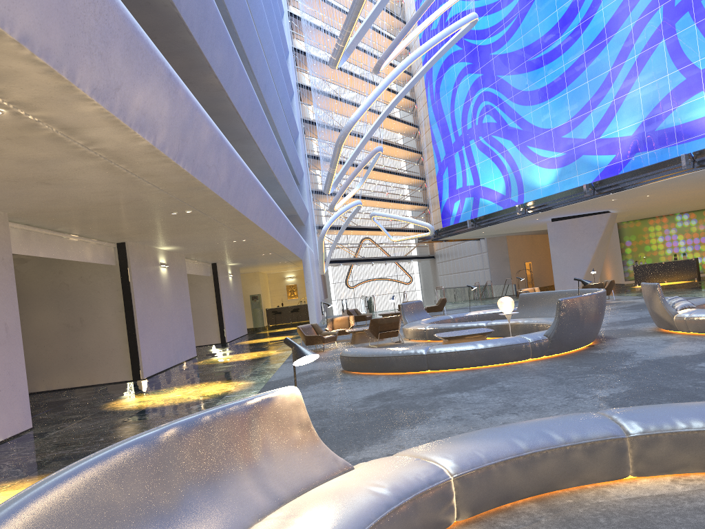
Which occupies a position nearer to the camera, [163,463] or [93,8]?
[163,463]

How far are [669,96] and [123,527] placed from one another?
2512cm

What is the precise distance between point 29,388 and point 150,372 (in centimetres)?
286

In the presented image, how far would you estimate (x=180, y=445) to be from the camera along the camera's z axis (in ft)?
10.2

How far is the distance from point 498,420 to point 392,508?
11.1 feet

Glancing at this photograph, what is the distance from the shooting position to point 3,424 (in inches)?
350

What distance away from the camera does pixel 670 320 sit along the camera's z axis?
1152cm

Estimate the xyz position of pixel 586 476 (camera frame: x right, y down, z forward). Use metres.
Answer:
(1.59, 1.30, 4.14)

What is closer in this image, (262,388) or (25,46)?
(25,46)

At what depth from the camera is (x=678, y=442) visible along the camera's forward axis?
13.5 ft

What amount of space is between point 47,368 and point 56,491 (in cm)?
1440

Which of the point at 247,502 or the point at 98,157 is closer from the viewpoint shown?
the point at 247,502

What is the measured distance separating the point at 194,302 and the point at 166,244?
30.8 ft

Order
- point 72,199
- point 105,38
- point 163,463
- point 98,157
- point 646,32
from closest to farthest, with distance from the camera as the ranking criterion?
point 163,463 → point 105,38 → point 98,157 → point 72,199 → point 646,32

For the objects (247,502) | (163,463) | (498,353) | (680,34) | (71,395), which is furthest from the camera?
(680,34)

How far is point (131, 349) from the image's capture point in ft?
49.4

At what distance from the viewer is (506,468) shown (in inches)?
156

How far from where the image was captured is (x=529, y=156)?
3115cm

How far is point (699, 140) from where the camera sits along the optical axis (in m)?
21.7

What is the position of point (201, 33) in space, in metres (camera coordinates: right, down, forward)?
(-2.54, -4.24, 10.27)

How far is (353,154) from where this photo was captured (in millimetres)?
28036

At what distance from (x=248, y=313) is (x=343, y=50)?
904 inches

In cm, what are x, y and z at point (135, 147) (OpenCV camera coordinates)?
(-244, -156, 687)
